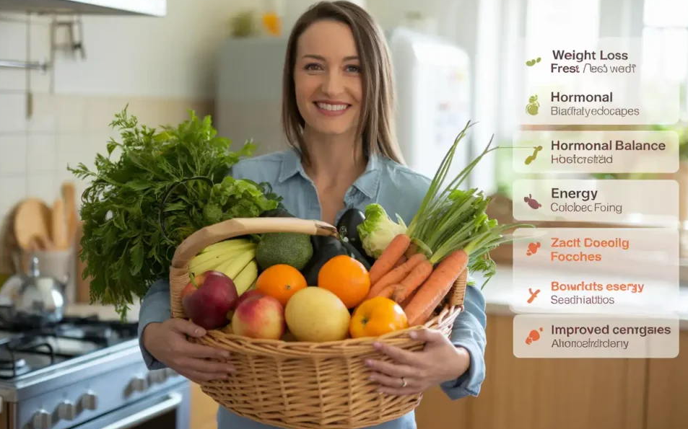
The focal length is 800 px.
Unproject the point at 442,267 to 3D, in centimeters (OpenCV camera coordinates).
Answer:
(15, 8, 120)

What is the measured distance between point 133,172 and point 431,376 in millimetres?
639

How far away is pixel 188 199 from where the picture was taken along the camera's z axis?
130 centimetres

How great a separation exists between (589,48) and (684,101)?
480 mm

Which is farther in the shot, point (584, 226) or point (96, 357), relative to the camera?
point (584, 226)

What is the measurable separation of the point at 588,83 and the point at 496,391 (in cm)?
158

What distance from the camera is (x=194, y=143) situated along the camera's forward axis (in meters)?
1.43

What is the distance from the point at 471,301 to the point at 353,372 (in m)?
0.39

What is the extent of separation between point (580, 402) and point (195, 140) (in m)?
1.48

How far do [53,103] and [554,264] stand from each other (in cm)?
174

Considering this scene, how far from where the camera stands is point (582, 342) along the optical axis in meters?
2.31

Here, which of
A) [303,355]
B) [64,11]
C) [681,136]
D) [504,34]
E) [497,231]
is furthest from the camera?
[504,34]

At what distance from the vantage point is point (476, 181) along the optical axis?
392cm

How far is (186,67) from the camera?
3.07 m

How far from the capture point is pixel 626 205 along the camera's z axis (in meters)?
2.88

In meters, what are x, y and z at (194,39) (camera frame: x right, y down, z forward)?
(-0.58, -0.68, 3.11)

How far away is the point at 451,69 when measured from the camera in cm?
321

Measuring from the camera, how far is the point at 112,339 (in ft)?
6.91

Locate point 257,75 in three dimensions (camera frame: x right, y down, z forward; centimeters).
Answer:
(-34, -54, 311)

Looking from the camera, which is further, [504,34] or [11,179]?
[504,34]

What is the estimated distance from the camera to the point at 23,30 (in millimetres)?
2350

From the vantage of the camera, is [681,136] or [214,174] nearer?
[214,174]

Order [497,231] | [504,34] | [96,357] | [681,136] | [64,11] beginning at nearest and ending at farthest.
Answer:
1. [497,231]
2. [96,357]
3. [64,11]
4. [681,136]
5. [504,34]
